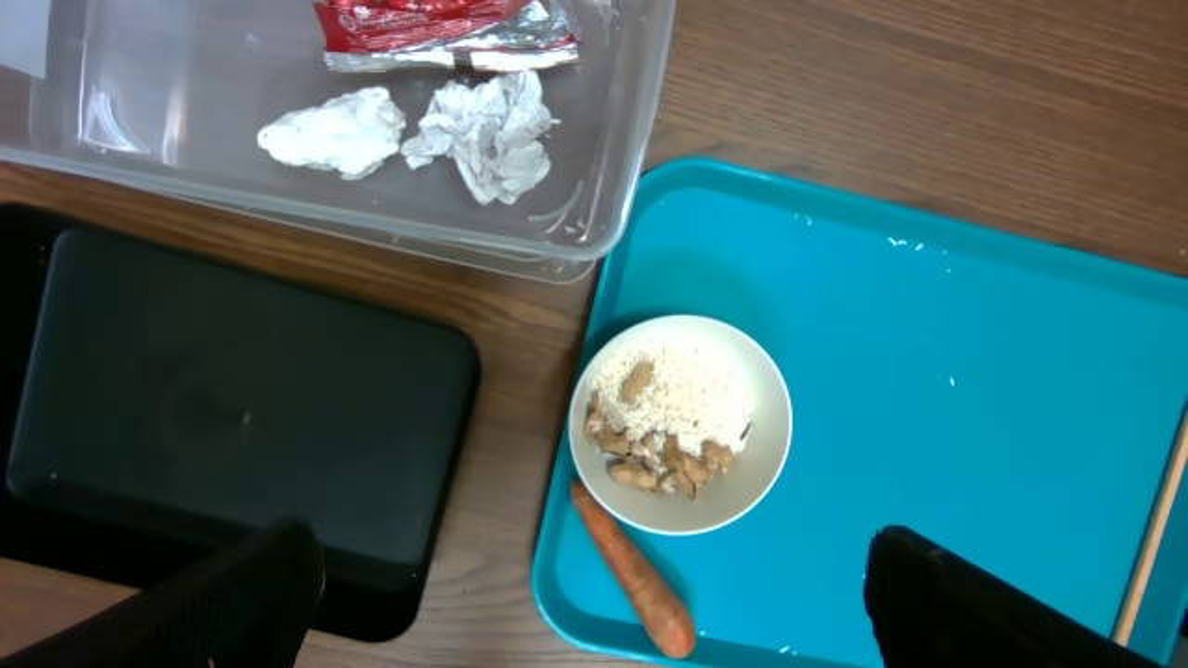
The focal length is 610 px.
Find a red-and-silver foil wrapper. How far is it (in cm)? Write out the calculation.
Position in the image: (492, 36)
Endpoints: (325, 36), (576, 36)
Size in pixels = 576 - 325 = 251 px
Physical size ≈ 12.4 cm
Distance from the camera = focal length · physical size / size in pixels = 610 · 12.4 / 251 = 30.1 cm
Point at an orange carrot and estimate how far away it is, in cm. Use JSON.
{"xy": [661, 611], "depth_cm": 35.2}
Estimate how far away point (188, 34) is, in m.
0.331
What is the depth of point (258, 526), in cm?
36.1
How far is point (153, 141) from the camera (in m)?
0.336
